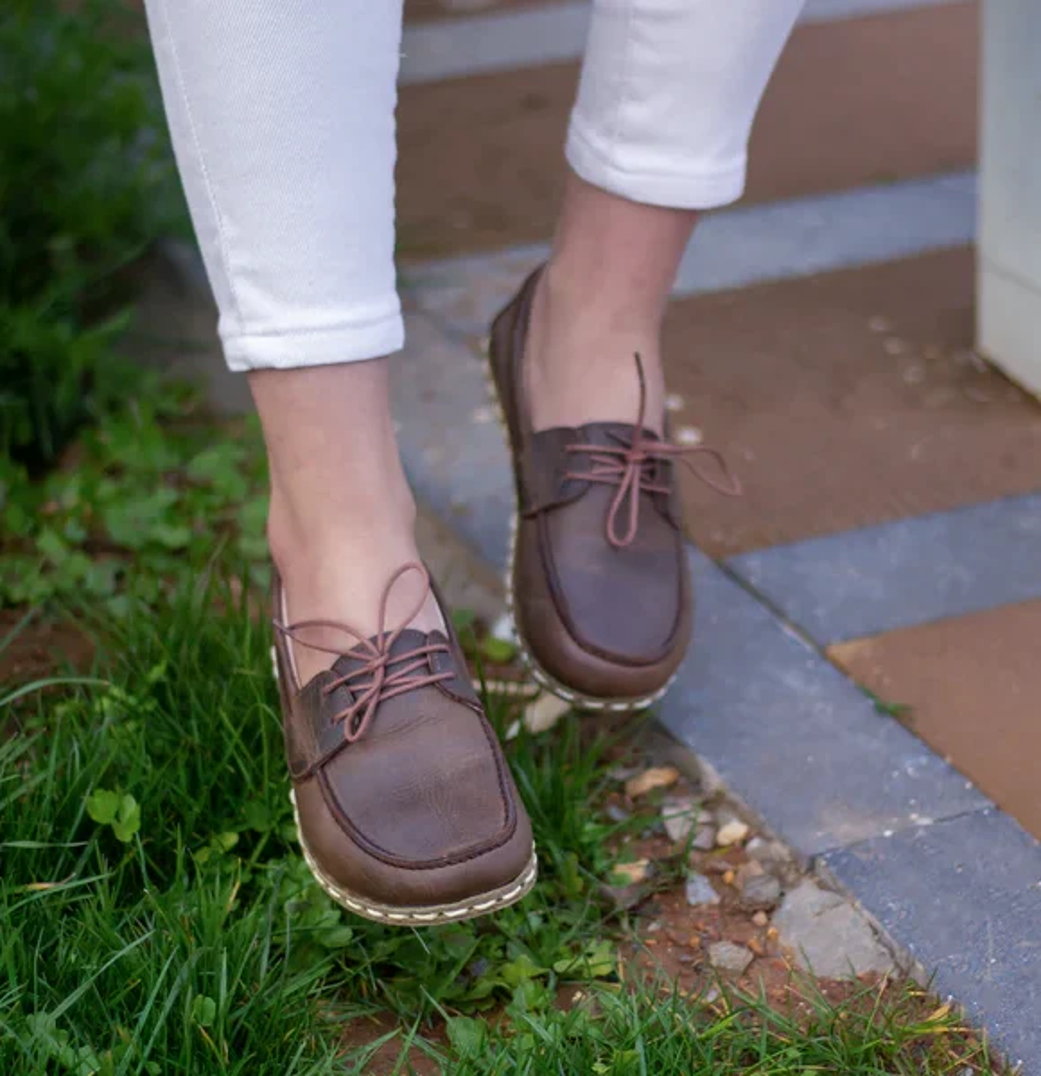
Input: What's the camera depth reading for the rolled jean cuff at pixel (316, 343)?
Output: Looks like 1.20 meters.
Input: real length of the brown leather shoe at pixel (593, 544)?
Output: I'd say 0.25 meters.
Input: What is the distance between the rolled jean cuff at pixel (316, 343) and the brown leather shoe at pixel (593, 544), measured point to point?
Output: ~0.23 meters
